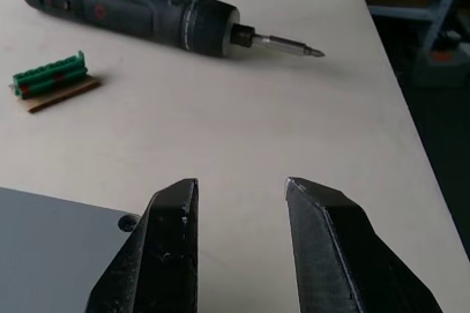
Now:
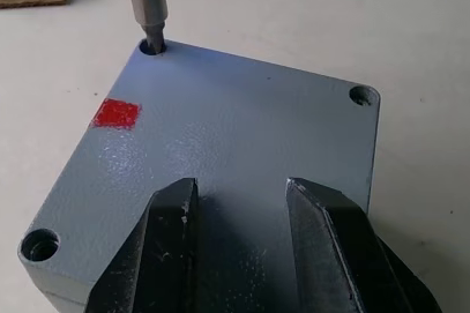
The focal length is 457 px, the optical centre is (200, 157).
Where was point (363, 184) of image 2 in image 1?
hidden
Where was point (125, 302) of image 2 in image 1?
on the gripper
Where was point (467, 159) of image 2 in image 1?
[272, 254]
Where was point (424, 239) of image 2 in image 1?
out of view
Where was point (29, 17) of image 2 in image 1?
out of view
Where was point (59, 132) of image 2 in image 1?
out of view
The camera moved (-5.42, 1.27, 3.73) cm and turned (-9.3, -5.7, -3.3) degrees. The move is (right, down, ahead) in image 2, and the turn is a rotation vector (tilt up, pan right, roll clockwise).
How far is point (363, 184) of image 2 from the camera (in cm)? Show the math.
In image 1: hidden, so can't triangulate
Depth by eye ~ 10.6 cm
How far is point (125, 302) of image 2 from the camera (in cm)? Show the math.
In image 1: it moves with the camera, so can't triangulate
Depth by eye ~ 6.4 cm
